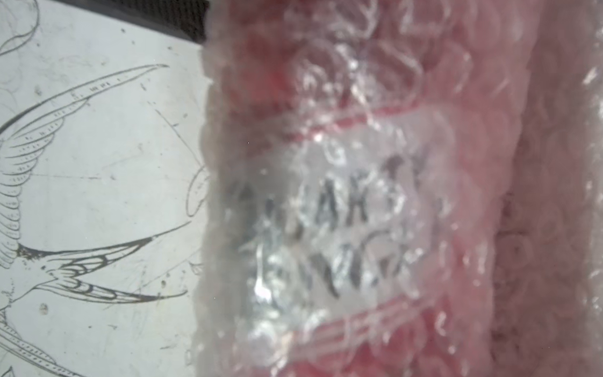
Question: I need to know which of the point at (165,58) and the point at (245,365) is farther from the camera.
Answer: the point at (165,58)

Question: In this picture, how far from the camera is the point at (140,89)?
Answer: 14.2 centimetres

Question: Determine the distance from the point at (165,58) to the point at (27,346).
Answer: 14.8 centimetres

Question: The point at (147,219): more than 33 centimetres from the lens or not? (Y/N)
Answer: N

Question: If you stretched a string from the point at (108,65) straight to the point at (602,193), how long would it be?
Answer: 16.9 centimetres

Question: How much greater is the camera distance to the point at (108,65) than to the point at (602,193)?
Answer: 5.8 centimetres

